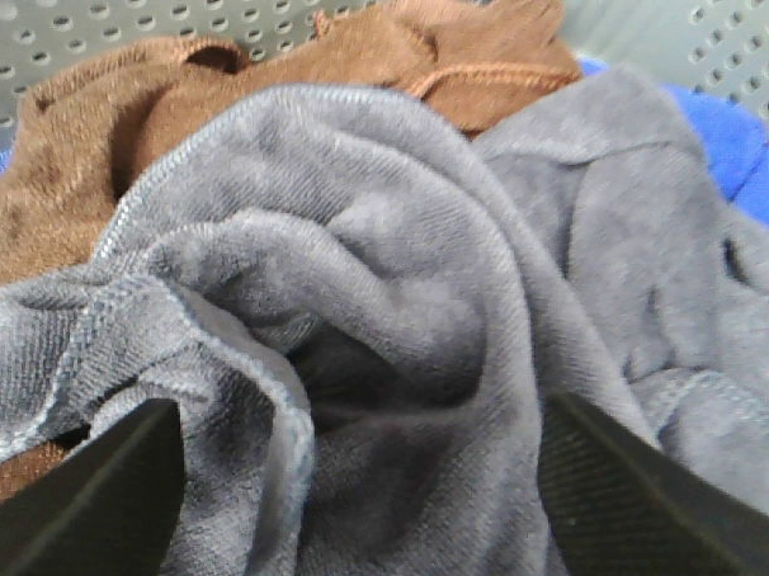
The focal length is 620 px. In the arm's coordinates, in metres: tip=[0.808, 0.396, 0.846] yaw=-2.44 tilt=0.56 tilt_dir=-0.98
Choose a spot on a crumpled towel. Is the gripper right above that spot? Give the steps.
Crumpled towel: pixel (376, 319)
Spot straight below the gripper: (346, 431)
Offset right in the picture ≈ 0.007 m
Offset up in the picture ≈ 0.028 m
Picture right, in the arm's axes = (cos(yaw), sin(yaw)) = (cos(-2.44), sin(-2.44)) = (-0.764, -0.645)
Picture up, in the arm's axes = (-sin(yaw), cos(yaw)) = (0.645, -0.764)
Move = offset right × picture right + offset up × picture up = 0.007 × (-0.764, -0.645) + 0.028 × (0.645, -0.764) = (0.013, -0.026) m
New position = tip + move = (0.808, 0.396) + (0.013, -0.026) = (0.821, 0.370) m
Length of the move = √(0.013² + (-0.026)²) = 0.029 m
Lined up (within 0.02 m)? 0.029 ≥ 0.02, so no
